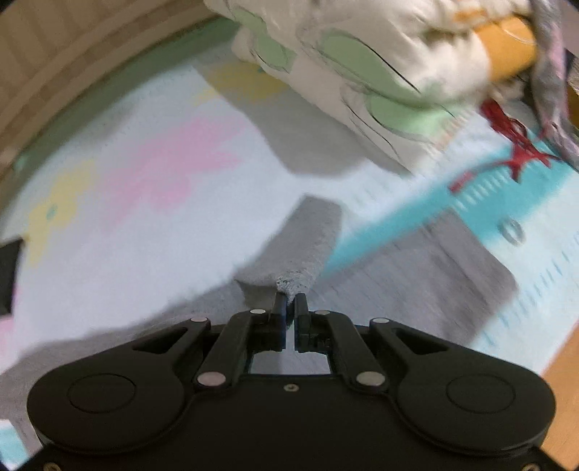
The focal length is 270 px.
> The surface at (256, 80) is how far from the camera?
47.4 centimetres
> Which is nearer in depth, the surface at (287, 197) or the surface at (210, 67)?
the surface at (287, 197)
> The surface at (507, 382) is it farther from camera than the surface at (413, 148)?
no
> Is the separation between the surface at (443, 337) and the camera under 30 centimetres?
yes
